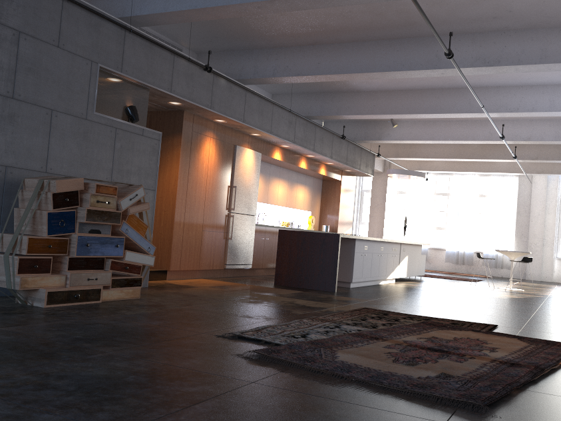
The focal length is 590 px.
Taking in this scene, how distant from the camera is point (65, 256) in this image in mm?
5971

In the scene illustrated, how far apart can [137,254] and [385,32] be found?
487 centimetres

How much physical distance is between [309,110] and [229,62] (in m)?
2.90

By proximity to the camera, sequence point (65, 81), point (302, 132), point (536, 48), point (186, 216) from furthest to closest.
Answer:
1. point (302, 132)
2. point (186, 216)
3. point (536, 48)
4. point (65, 81)

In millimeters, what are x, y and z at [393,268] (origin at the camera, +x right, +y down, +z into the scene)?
(2519, 1296, 13048)

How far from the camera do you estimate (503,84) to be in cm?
1084

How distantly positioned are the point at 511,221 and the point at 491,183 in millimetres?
1579

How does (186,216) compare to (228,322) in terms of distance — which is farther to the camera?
(186,216)

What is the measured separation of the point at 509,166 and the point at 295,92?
9.45m

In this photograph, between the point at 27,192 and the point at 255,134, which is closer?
the point at 27,192

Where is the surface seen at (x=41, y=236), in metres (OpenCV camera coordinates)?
(-2.29, 0.25, 5.70)

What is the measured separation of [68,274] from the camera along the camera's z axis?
591 centimetres

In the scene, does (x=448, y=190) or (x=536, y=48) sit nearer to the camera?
(x=536, y=48)

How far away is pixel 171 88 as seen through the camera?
8.37 metres

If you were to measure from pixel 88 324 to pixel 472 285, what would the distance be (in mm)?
11786

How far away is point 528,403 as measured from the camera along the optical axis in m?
3.41

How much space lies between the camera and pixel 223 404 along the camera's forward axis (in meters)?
2.94

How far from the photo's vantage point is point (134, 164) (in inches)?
306

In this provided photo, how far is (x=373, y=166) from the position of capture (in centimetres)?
1647

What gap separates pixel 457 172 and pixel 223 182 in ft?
37.9

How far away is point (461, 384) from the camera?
3.65 metres

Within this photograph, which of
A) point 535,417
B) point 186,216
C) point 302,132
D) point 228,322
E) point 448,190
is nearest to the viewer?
point 535,417

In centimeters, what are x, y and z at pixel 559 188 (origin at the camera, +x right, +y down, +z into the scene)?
(997, -80, 2087)
